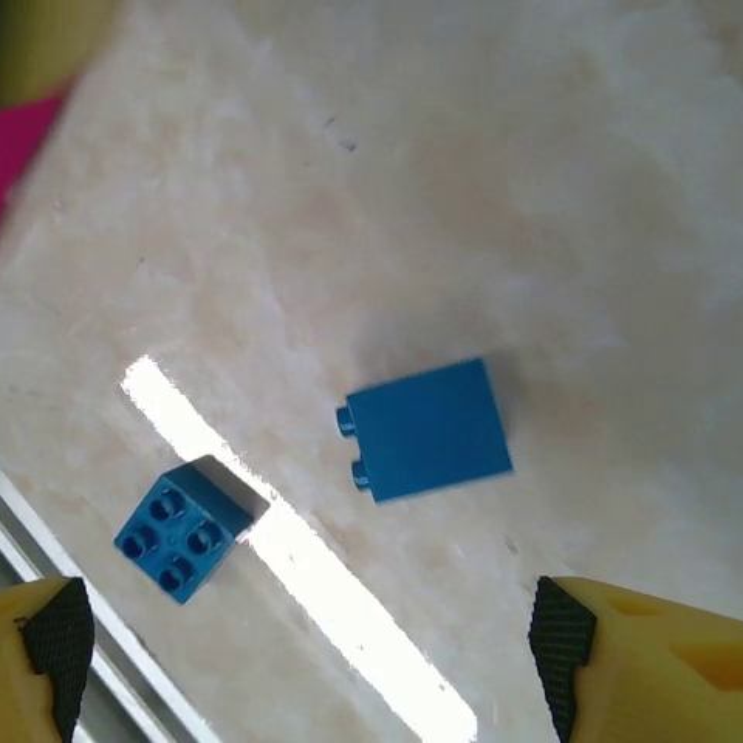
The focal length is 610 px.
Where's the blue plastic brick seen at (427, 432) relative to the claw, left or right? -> right
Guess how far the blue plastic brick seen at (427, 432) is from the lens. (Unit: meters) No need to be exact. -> 0.16 m
